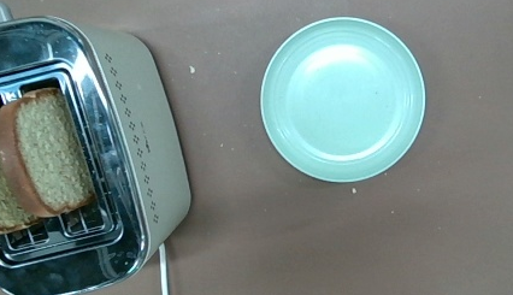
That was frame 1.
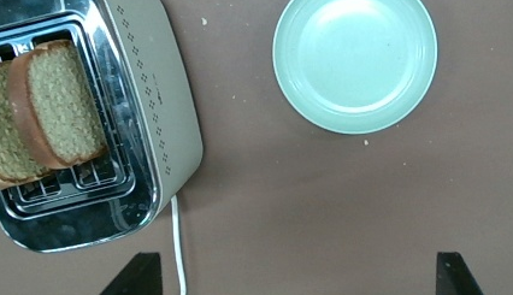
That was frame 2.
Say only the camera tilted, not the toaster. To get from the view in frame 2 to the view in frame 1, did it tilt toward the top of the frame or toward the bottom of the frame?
toward the top of the frame
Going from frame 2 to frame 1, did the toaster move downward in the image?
yes
